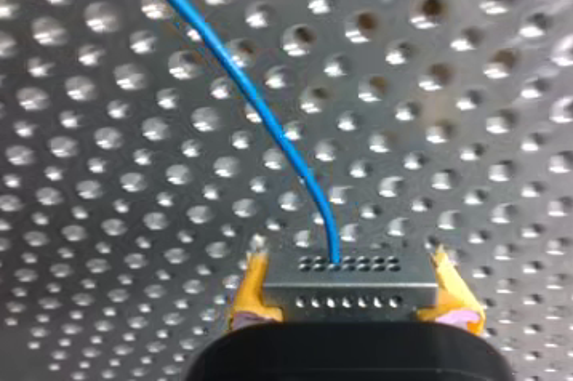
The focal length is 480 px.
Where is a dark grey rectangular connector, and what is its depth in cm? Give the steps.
Pixel: (373, 288)
Endpoints: (264, 284), (436, 284)
Size in pixels = 436 - 264 = 172 px
True size: about 4.0 cm
Depth = focal length * true size / size in pixels = 480 * 4.0 / 172 = 11.2 cm
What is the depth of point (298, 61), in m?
0.156
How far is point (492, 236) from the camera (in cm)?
19.3
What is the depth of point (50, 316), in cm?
25.0
